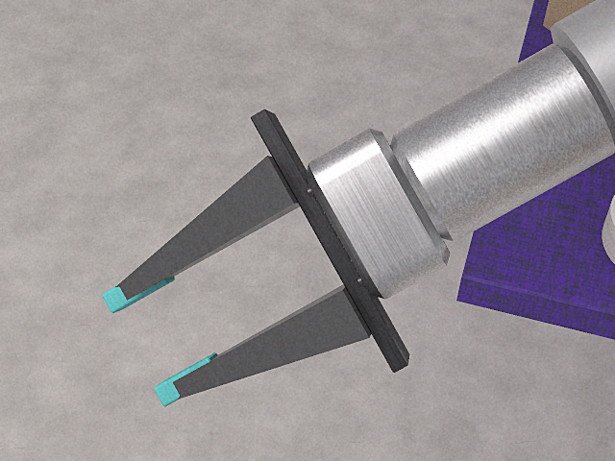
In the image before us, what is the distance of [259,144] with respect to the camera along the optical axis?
1.84 metres

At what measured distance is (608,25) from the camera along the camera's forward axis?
1.149 ft

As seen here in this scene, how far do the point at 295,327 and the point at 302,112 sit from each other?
1548 mm

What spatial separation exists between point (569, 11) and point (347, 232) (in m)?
0.67

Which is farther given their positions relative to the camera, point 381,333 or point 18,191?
point 18,191

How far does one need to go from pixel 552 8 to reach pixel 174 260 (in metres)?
0.70

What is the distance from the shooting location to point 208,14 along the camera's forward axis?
2.07m

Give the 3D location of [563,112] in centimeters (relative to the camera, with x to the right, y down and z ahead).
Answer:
(8.0, -3.7, 35.3)

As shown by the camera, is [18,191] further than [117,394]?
Yes

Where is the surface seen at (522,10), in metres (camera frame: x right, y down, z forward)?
(0.404, -0.415, 2.118)

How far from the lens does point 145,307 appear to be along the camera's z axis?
1.61 meters

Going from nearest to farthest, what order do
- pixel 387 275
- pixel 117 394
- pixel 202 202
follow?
1. pixel 387 275
2. pixel 117 394
3. pixel 202 202

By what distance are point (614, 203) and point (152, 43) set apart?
4.366ft

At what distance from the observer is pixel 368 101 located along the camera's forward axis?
6.317 feet

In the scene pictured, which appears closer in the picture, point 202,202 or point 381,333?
point 381,333

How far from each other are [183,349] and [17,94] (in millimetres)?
612

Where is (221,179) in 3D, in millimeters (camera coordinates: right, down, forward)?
(-136, -82, 1786)

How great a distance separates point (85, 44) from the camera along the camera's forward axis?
6.562 feet

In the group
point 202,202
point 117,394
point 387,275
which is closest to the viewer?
point 387,275

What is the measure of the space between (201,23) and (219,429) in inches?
34.09

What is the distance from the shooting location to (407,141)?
36.5 centimetres

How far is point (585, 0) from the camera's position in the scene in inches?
37.51

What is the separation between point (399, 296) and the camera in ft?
5.37
